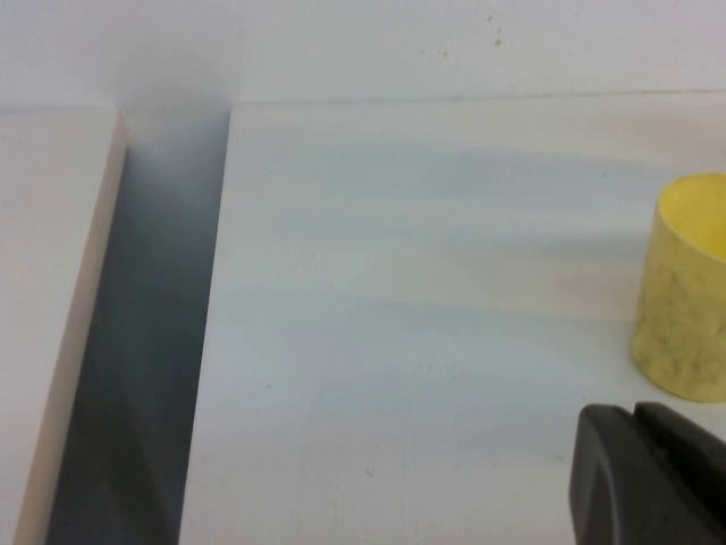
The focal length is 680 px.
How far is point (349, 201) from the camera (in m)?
0.48
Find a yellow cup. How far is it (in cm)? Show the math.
Location: (678, 335)
Endpoints: (678, 179), (678, 394)
Apparent span = 394 − 179 = 215 px
True span ≈ 10.1 cm
Distance from the camera = focal length × true span ÷ apparent span = 680 × 10.1 ÷ 215 = 31.9 cm
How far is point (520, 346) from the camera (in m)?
0.36
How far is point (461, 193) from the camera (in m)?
0.48
